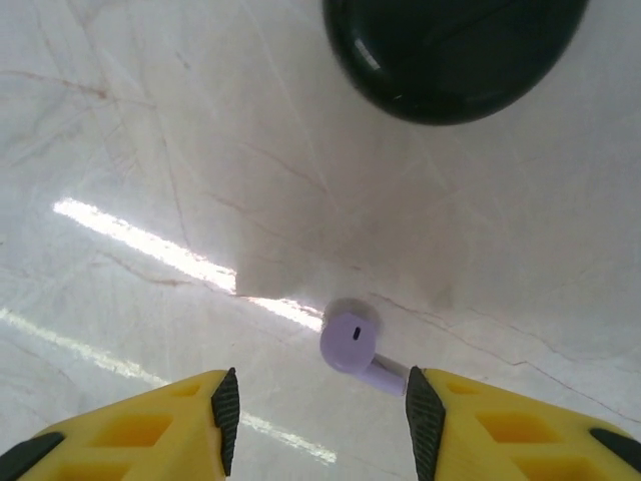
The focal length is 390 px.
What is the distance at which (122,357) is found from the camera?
0.128 meters

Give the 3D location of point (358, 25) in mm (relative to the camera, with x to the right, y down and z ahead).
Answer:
(8, -41, 74)

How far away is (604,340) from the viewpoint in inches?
4.37

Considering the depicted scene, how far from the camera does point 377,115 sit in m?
0.095

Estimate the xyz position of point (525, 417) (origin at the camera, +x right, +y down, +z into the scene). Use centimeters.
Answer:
(3.6, 3.0, 6.7)

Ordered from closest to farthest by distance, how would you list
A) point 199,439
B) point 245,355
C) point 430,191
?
point 199,439
point 430,191
point 245,355

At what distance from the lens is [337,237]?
0.107 m

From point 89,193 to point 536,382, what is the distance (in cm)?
14.2

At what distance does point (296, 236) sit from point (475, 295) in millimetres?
52

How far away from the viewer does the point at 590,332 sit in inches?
4.35

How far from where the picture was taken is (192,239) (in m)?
0.111

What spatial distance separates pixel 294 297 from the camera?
0.377ft

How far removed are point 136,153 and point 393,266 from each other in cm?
7.5

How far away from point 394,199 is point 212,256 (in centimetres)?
5.3

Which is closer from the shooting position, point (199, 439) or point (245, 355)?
point (199, 439)

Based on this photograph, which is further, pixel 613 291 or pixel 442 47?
pixel 613 291

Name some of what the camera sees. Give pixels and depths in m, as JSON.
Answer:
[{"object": "round black case", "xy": [453, 50], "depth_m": 0.072}, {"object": "lavender earbud", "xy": [350, 344], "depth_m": 0.111}]

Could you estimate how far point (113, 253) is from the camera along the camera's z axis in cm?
11.5
